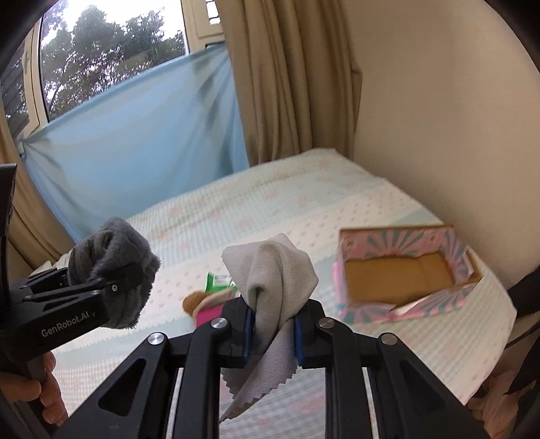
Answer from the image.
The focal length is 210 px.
Of the two, the spot at (133, 96) and the spot at (161, 363), the one nearest the camera is the spot at (161, 363).
The spot at (138, 162) and the spot at (133, 96) are 32 cm apart.
The camera is separated from the spot at (138, 162) by 80 cm.
Relative to the camera, the spot at (414, 176) is deeper than the spot at (431, 247) by 27 cm.
The range from the camera to the spot at (358, 223) is 53 cm.
The photo places the spot at (371, 231) at a depth of 38 cm.
As the crow flies, the spot at (371, 231) to the spot at (431, 247) is 18 cm.
